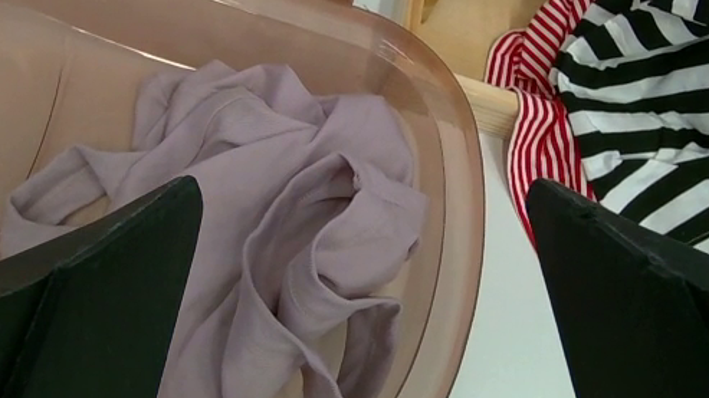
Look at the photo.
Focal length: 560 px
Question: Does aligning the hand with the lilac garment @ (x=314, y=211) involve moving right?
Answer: No.

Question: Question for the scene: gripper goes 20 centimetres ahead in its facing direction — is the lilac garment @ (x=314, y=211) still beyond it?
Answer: No.

